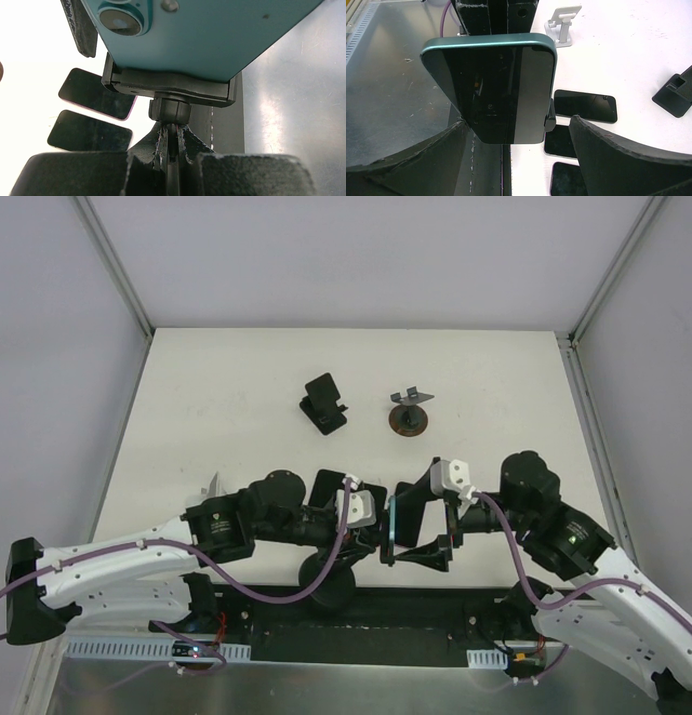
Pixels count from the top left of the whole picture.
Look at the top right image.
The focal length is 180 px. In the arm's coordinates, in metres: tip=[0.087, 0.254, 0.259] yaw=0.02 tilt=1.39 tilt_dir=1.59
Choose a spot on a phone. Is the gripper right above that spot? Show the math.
Phone: at (493, 88)
Where the gripper would land: (518, 127)
Gap right in the picture ≈ -0.016 m
Gap up in the picture ≈ 0.009 m
Picture right, in the arm's axes = (cos(yaw), sin(yaw)) = (cos(0.02), sin(0.02)) = (1.000, 0.020)
Picture up, in the arm's axes = (-sin(yaw), cos(yaw)) = (-0.020, 1.000)
Move = gap right · picture right + gap up · picture up = -0.016 · (1.000, 0.020) + 0.009 · (-0.020, 1.000) = (-0.016, 0.009) m
Target = tip + move = (0.087, 0.254) + (-0.016, 0.009) = (0.071, 0.263) m
Distance to move = √((-0.016)² + 0.009²) = 0.018 m
Lined up (within 0.02 m)? 0.018 < 0.02, so yes
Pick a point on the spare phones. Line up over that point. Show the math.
Spare phones: at (584, 105)
Where the gripper would land: (518, 127)
Gap right in the picture ≈ 0.154 m
Gap up in the picture ≈ 0.137 m
Picture right, in the arm's axes = (cos(yaw), sin(yaw)) = (cos(0.02), sin(0.02)) = (1.000, 0.020)
Picture up, in the arm's axes = (-sin(yaw), cos(yaw)) = (-0.020, 1.000)
Move = gap right · picture right + gap up · picture up = 0.154 · (1.000, 0.020) + 0.137 · (-0.020, 1.000) = (0.151, 0.140) m
Target = tip + move = (0.087, 0.254) + (0.151, 0.140) = (0.238, 0.394) m
Distance to move = √(0.151² + 0.140²) = 0.206 m
Already lined up (within 0.02 m)? 0.206 ≥ 0.02, so no
